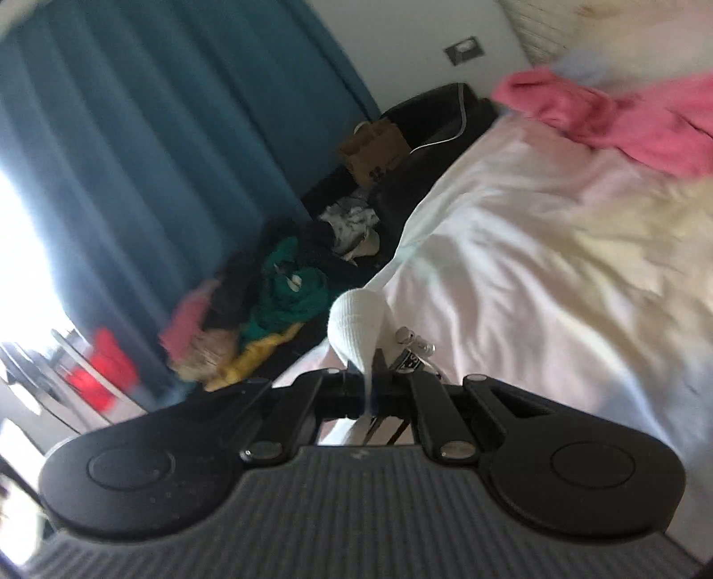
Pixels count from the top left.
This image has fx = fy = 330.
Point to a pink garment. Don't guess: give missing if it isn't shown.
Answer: (x=623, y=120)
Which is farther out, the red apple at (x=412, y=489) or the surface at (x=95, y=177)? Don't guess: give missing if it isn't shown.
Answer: missing
